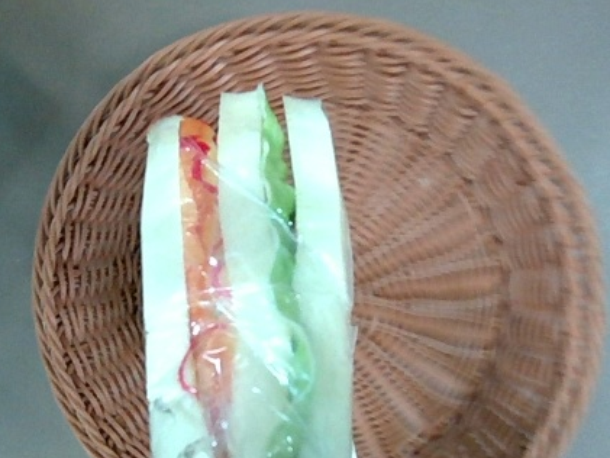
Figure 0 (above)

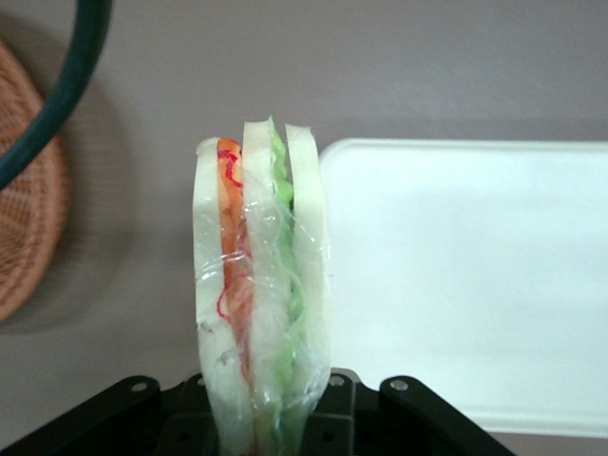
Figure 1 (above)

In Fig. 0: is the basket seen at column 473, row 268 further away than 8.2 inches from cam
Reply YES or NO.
YES
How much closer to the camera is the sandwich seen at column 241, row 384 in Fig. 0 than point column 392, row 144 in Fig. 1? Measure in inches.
8.2
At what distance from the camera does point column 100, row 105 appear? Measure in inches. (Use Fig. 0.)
11.4
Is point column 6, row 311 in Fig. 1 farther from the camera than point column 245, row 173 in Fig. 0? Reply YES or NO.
YES
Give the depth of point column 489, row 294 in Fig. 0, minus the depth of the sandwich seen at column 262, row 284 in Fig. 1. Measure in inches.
7.7
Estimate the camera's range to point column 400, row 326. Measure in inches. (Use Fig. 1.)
13.3
